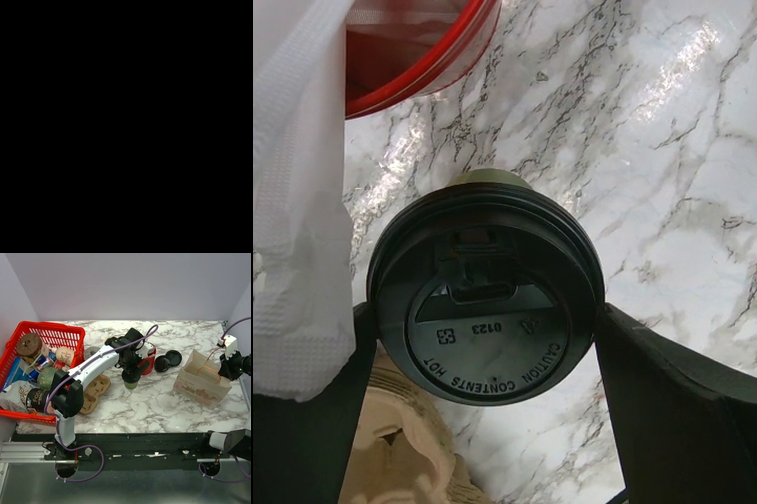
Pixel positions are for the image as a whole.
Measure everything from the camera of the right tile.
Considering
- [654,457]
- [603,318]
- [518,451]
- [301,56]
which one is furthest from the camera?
[518,451]

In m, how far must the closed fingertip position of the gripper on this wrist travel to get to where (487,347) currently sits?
0.01

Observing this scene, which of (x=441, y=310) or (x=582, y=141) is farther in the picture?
(x=582, y=141)

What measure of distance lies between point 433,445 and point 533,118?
0.20 metres

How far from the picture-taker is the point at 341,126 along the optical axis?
0.247 feet

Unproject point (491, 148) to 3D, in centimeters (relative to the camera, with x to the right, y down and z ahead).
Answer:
(-0.8, -6.0, 24.0)

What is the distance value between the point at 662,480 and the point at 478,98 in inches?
7.92

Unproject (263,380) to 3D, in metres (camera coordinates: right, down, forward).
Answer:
(-0.045, 0.024, 0.075)

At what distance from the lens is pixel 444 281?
0.14 metres

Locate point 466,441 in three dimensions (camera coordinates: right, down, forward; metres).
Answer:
(-0.031, 0.154, 0.330)

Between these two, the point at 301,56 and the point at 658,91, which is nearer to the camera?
the point at 301,56

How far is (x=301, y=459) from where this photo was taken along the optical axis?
9.2 cm

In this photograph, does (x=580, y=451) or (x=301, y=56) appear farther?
(x=580, y=451)

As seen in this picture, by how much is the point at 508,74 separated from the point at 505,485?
326mm

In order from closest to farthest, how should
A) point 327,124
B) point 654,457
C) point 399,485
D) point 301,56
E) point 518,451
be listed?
1. point 301,56
2. point 327,124
3. point 654,457
4. point 399,485
5. point 518,451

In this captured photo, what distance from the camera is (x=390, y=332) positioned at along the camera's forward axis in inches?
5.75

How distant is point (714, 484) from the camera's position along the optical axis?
68mm

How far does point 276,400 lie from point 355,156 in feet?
0.60

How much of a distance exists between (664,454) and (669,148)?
0.654 feet

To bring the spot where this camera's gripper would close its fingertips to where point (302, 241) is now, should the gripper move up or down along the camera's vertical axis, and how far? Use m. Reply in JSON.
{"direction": "up", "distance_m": 0.022}

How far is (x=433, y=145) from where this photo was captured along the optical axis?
9.35 inches

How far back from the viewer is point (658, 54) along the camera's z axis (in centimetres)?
22.3

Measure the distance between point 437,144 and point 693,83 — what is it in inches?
5.83

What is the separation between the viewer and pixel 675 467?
80mm

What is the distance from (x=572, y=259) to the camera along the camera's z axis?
13.8cm

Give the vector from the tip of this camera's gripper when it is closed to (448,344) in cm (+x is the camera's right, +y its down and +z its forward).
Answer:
(-1.4, 1.3, 0.0)

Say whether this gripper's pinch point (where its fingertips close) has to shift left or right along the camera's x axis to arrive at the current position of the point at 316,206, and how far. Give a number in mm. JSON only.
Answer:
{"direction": "left", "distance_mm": 21}
